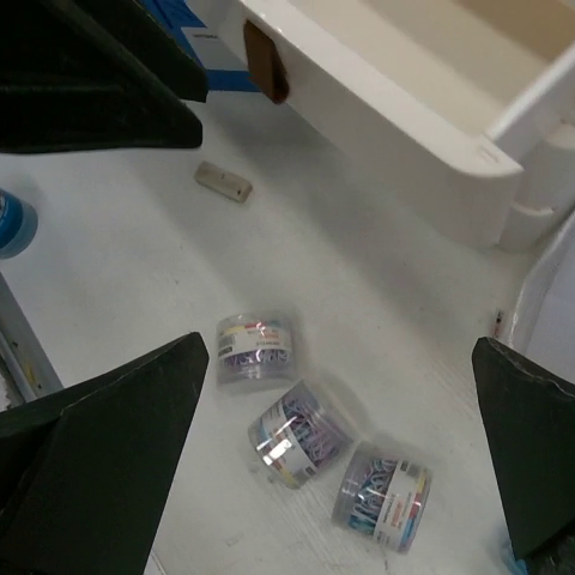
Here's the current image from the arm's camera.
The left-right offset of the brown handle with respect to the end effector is 4 centimetres to the left.
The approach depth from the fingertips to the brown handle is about 14 centimetres.
